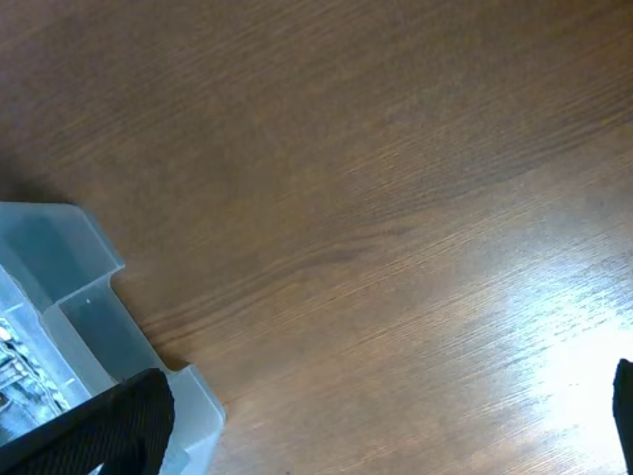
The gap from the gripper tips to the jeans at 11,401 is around 31.3 cm.
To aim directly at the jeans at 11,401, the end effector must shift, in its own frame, down.
